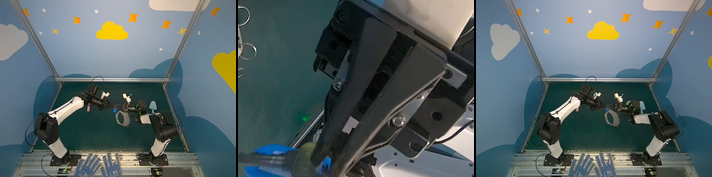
The spot at (278,163) closer than the spot at (261,106)? Format: JSON
Answer: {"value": true}
camera to the spot at (262,26) longer than camera to the spot at (275,168)? Format: JSON
Answer: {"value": true}
Estimate depth: the spot at (461,149). Give it in centimeters. Format: JSON
Answer: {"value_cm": 31.0}
Using depth, how far is the spot at (275,168) from the spot at (278,163), in centimeters? Format: JSON
Answer: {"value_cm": 0.5}
Depth to the spot at (261,61), please. Give it in centimeters. Format: JSON
Answer: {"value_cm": 32.2}
The spot at (262,26) from the spot at (461,149), distance, in centimeters? Format: JSON
Answer: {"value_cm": 28.9}
